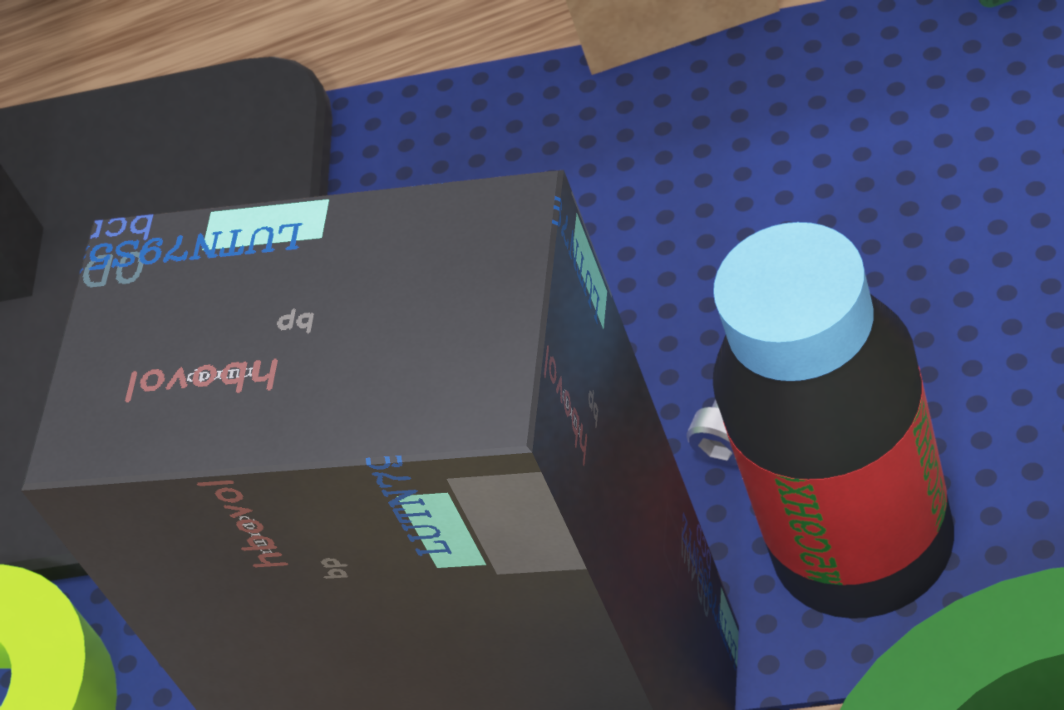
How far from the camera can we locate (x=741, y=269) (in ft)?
1.484

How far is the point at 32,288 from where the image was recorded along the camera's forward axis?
628mm

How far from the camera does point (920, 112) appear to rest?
1.949ft

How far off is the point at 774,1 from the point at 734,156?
5.3 cm

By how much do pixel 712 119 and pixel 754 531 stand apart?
134mm

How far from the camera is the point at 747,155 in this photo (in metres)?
0.601

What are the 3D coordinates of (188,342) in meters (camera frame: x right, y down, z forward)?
(-0.060, -0.002, 0.391)

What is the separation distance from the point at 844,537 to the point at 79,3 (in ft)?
1.152

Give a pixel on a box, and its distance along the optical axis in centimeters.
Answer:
[379, 460], 36.5 centimeters

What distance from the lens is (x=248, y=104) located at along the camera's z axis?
2.134ft

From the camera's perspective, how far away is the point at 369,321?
1.257 ft

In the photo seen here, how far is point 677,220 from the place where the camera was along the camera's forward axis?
1.949 ft

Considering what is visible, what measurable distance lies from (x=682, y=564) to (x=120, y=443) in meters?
0.131

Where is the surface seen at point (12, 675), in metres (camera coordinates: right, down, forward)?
(-0.124, 0.076, 0.538)

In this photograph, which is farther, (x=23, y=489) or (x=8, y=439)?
(x=8, y=439)

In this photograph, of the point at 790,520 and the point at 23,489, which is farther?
the point at 790,520

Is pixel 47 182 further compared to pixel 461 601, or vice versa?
pixel 47 182

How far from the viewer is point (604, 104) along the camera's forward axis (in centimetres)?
62.7
